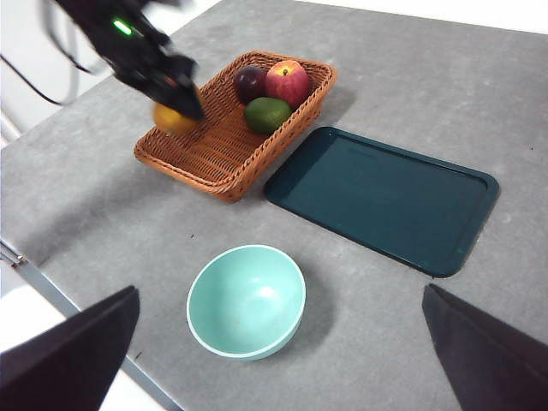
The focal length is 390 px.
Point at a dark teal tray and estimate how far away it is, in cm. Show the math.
Position in the image: (384, 197)
Endpoints: (294, 151), (479, 234)
Apparent size = √((479 − 294)² + (234 − 151)²) = 203 px
Actual size ≈ 26.9 cm
Depth = focal length × actual size / apparent size = 390 × 26.9 / 203 = 51.7 cm
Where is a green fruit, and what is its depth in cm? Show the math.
Position in the image: (266, 113)
Endpoints: (250, 128), (279, 99)
Apparent size = √((279 − 250)² + (128 − 99)²) = 41 px
Actual size ≈ 6.0 cm
Depth = focal length × actual size / apparent size = 390 × 6.0 / 41 = 57.1 cm
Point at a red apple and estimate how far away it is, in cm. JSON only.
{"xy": [288, 80], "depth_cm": 57.3}
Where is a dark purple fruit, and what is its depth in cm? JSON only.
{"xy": [250, 82], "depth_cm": 60.6}
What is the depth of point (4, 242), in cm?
56.9
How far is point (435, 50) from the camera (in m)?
0.683
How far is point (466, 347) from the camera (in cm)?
9.8
